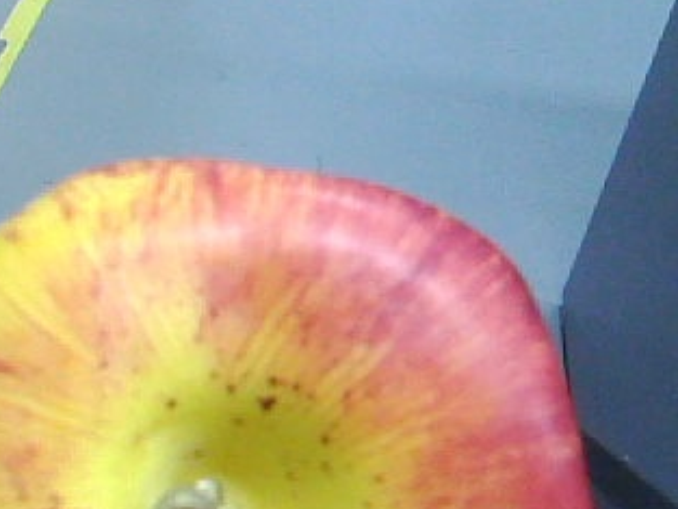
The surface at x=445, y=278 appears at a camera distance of 0.10 m.
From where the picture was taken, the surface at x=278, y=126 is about 1.82 m away.
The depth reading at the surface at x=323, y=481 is 0.10 m.
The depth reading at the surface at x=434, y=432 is 0.09 m.
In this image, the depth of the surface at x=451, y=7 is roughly 2.15 m.
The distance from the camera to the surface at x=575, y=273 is 1.53 m.
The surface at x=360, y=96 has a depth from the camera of 1.91 m.
